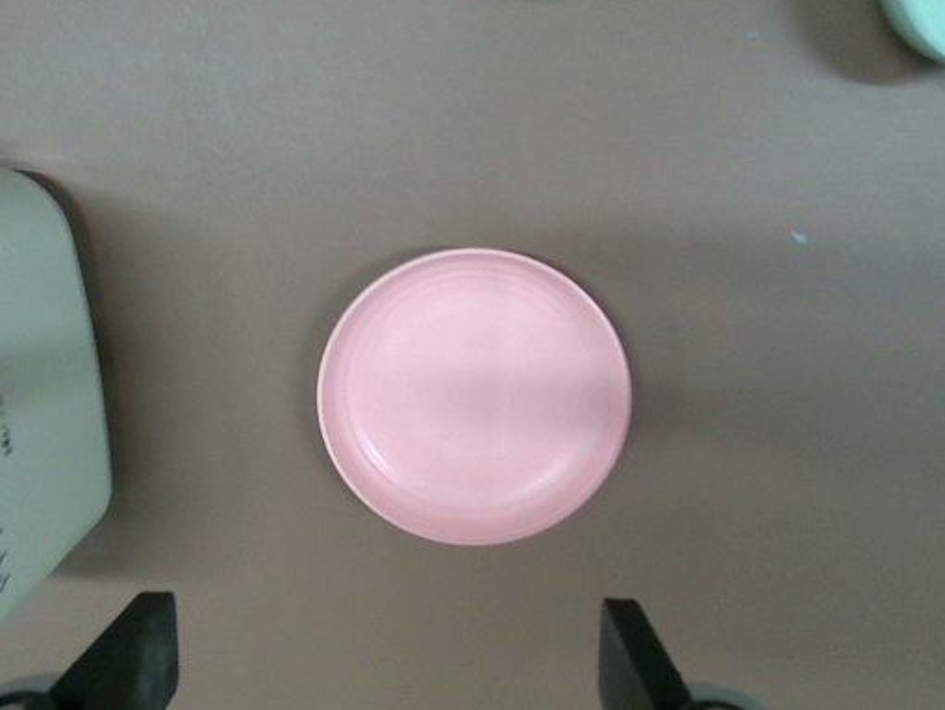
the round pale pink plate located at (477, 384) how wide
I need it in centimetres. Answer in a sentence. The real-world width of the round pale pink plate located at (477, 384) is close to 20 centimetres.
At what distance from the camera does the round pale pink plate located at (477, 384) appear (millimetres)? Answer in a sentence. From the lens, the round pale pink plate located at (477, 384) is about 479 millimetres away.
